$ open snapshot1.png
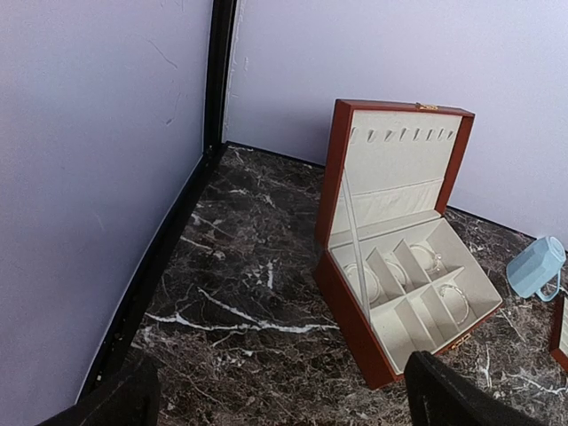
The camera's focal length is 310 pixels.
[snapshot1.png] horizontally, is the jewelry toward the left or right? right
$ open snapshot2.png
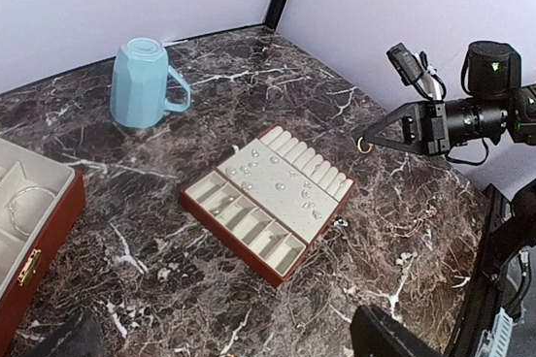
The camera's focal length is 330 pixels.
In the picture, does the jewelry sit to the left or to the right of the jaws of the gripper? left
